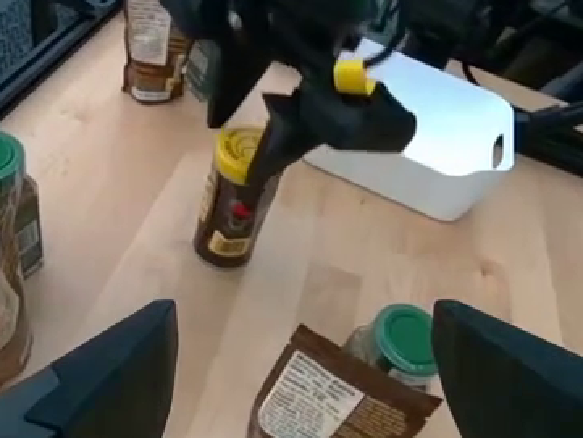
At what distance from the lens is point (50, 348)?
32.9cm

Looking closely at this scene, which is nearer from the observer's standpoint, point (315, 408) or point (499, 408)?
point (499, 408)

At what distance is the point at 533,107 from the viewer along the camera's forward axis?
75.2 centimetres

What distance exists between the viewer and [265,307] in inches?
15.81

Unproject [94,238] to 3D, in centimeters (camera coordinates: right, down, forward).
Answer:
(-15.3, 1.5, 39.6)

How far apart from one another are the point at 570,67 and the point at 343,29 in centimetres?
107.3

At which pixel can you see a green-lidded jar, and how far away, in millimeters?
(404,340), 284 millimeters

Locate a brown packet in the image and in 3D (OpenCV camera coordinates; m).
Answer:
[323, 419], at (0.017, 0.105, 0.271)

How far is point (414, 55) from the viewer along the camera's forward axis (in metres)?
0.62

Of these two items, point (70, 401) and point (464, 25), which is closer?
point (70, 401)

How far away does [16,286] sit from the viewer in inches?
11.59

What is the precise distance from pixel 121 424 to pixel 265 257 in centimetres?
36.2

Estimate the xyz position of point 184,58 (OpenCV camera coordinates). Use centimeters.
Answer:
(-10.3, -15.4, 50.4)

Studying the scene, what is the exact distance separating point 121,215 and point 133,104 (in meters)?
0.15

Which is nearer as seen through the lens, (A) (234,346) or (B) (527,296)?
(A) (234,346)

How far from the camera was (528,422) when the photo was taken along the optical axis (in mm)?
75

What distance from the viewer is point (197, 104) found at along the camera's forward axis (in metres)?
0.55

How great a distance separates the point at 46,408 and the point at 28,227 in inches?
11.91

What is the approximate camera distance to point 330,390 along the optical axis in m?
0.26
